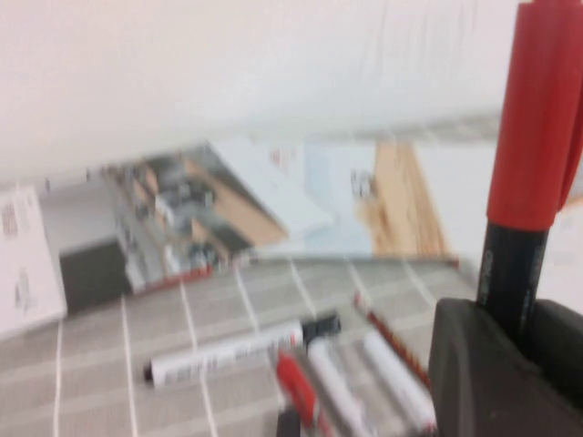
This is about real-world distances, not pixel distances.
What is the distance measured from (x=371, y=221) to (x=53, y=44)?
1.168ft

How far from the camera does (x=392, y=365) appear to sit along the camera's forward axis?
38.7 cm

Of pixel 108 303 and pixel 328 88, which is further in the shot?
pixel 328 88

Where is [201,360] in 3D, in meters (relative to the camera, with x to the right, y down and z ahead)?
(-0.059, 0.095, 0.390)

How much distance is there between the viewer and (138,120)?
2.023ft

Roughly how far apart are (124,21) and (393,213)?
32.8 cm

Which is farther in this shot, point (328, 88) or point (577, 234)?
point (328, 88)

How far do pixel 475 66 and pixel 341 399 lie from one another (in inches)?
19.84

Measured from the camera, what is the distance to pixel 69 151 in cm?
61.5

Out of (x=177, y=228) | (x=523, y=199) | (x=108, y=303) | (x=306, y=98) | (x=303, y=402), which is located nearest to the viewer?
(x=523, y=199)

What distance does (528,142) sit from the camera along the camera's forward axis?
9.3 cm

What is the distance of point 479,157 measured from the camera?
0.614 m

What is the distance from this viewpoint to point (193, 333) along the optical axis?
0.426 meters

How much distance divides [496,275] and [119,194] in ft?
1.632

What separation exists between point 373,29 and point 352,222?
254 mm

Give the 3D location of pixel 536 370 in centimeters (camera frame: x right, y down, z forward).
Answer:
(4.6, 2.6, 10.1)

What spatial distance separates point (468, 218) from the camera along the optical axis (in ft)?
1.701

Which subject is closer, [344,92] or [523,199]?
[523,199]

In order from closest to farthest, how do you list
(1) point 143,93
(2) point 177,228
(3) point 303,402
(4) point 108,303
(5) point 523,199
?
(5) point 523,199, (3) point 303,402, (4) point 108,303, (2) point 177,228, (1) point 143,93

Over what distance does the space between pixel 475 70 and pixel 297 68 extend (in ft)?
0.776

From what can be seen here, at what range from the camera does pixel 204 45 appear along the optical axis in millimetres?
590

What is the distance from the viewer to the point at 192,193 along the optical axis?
1.814 ft

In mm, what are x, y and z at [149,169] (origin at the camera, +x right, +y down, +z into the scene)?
(-146, -61, 595)
